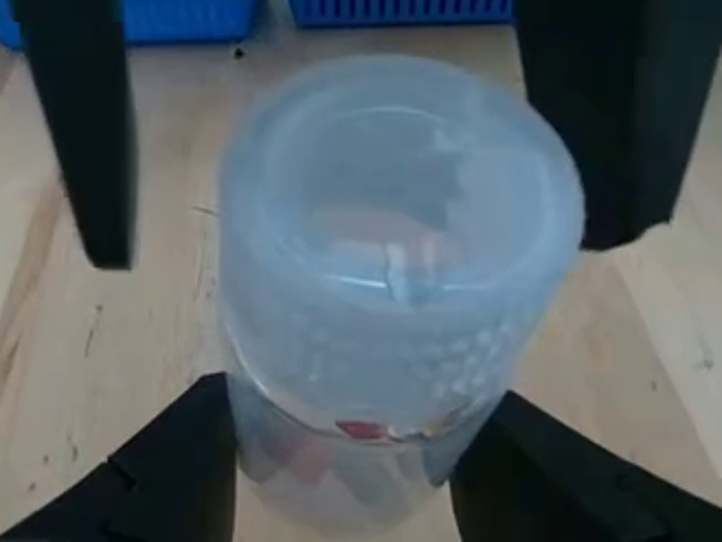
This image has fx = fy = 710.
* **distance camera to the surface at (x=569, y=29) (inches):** 3.3
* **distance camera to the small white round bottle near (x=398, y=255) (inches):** 2.5
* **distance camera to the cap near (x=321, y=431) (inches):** 3.0
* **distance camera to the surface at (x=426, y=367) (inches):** 2.6
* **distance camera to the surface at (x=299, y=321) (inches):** 2.6
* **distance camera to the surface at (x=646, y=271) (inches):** 9.1
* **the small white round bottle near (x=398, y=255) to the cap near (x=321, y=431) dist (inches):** 0.9
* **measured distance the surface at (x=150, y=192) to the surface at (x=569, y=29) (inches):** 8.0
